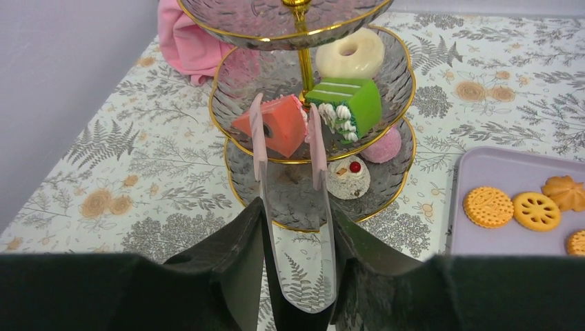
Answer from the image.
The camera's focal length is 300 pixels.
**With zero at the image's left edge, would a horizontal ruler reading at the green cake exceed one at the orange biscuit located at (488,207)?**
no

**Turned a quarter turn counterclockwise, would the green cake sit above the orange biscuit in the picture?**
no

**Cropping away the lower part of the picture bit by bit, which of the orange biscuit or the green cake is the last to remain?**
the green cake

